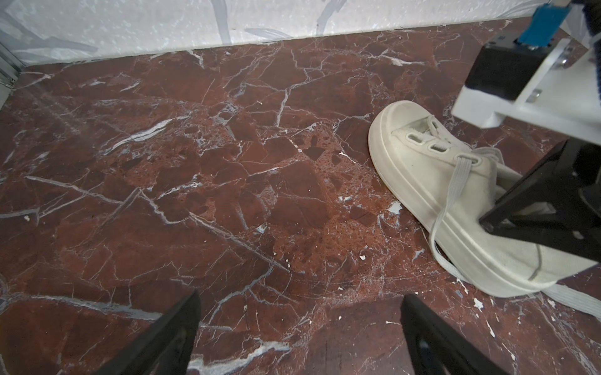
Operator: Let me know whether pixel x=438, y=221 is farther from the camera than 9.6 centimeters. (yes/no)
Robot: Yes
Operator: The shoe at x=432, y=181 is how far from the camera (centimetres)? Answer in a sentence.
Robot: It's about 23.3 centimeters away.
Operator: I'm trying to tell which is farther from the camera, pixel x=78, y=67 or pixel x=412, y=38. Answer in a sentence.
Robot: Pixel x=412, y=38 is more distant.
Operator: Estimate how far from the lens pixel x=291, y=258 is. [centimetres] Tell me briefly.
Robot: Roughly 24.2 centimeters from the viewpoint.
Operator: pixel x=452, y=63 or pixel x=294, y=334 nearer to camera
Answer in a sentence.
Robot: Pixel x=294, y=334 sits closer.
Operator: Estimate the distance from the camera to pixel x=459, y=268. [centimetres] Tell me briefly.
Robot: Depth: 22.4 centimeters.
